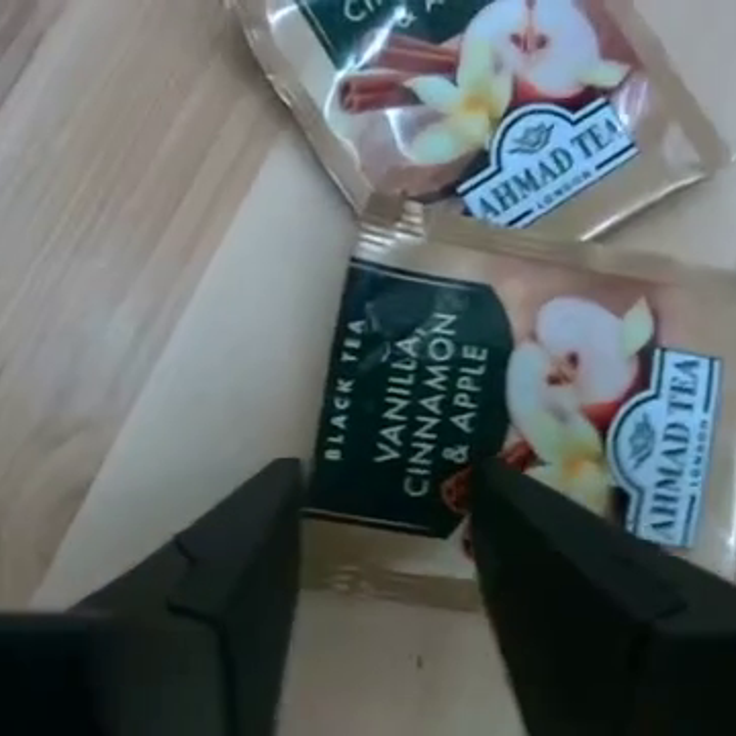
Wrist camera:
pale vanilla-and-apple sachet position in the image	[530, 399]
